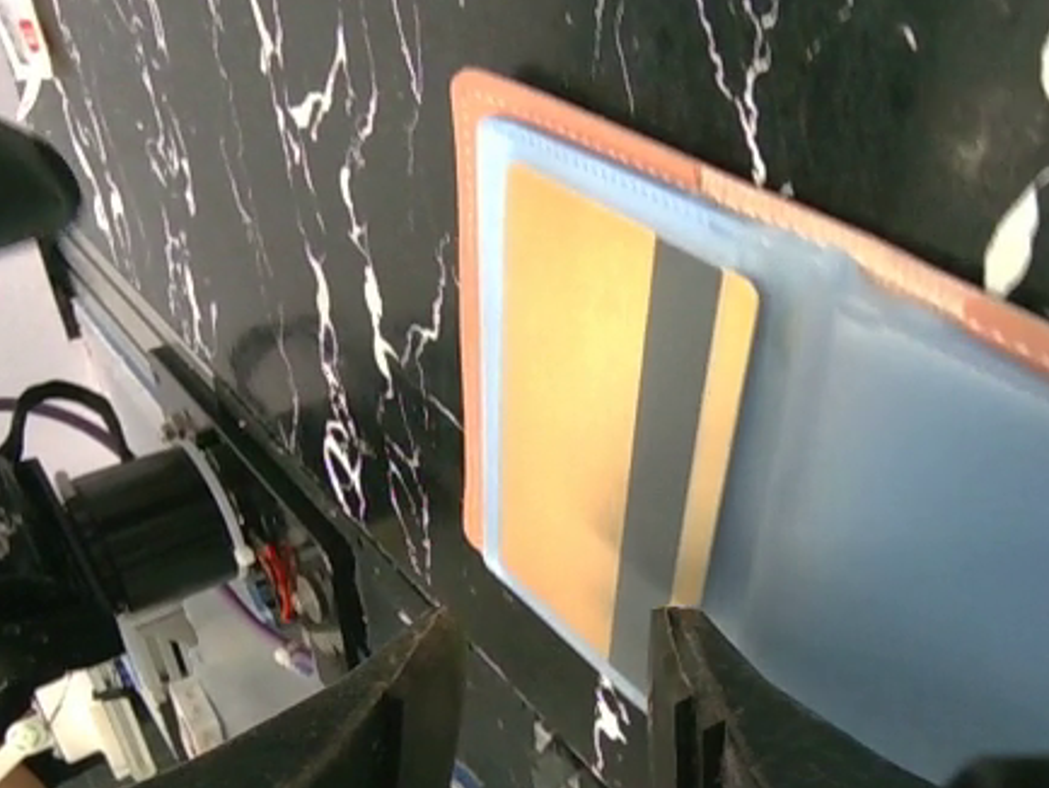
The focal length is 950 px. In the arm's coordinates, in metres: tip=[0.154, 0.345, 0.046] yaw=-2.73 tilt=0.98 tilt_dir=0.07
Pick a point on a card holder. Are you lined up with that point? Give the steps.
Card holder: at (999, 542)
Where the gripper would land if lowered straight down: (659, 575)
Gap right in the picture ≈ 0.054 m
Gap up in the picture ≈ 0.038 m
Picture right, in the arm's axes = (cos(yaw), sin(yaw)) = (cos(-2.73), sin(-2.73)) = (-0.916, -0.400)
Picture up, in the arm's axes = (-sin(yaw), cos(yaw)) = (0.400, -0.916)
Move = gap right × picture right + gap up × picture up = 0.054 × (-0.916, -0.400) + 0.038 × (0.400, -0.916) = (-0.034, -0.056) m
Goal = tip + move = (0.154, 0.345) + (-0.034, -0.056) = (0.120, 0.289) m
Distance to move = √((-0.034)² + (-0.056)²) = 0.066 m
Lined up (within 0.02 m)? 0.066 ≥ 0.02, so no
